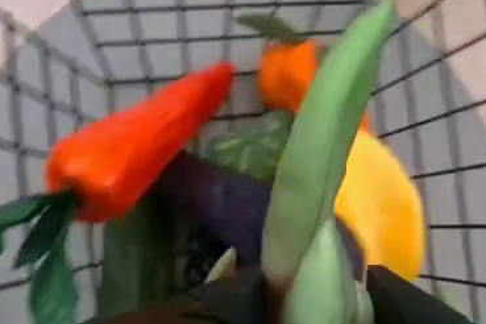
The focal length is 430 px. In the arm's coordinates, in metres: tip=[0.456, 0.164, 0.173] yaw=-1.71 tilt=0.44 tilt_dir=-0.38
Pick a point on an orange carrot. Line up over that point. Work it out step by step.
Orange carrot: at (119, 140)
Going straight down, the gripper lands at: (312, 286)
Gap right in the image ≈ -0.066 m
Gap up in the image ≈ 0.054 m
Image right, in the arm's axes = (cos(yaw), sin(yaw)) = (cos(-1.71), sin(-1.71)) = (-0.139, -0.990)
Image up, in the arm's axes = (-sin(yaw), cos(yaw)) = (0.990, -0.139)
Move = gap right × image right + gap up × image up = -0.066 × (-0.139, -0.990) + 0.054 × (0.990, -0.139) = (0.063, 0.058) m
Goal = tip + move = (0.456, 0.164) + (0.063, 0.058) = (0.519, 0.222) m
Length of the move = √(0.063² + 0.058²) = 0.086 m
Lined up before moving (within 0.02 m)? 0.086 ≥ 0.02, so no
